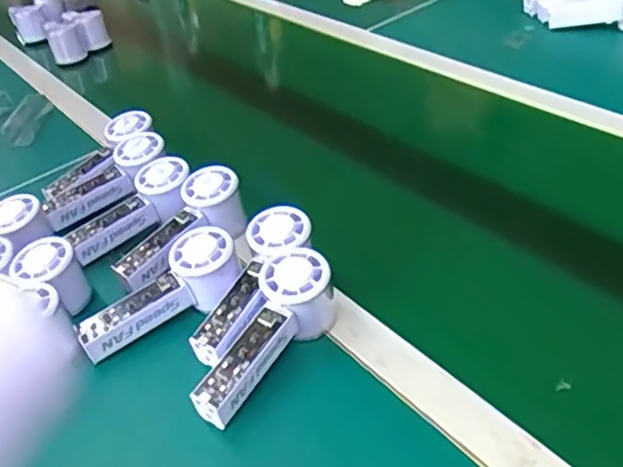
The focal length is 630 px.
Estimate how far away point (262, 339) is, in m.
0.478
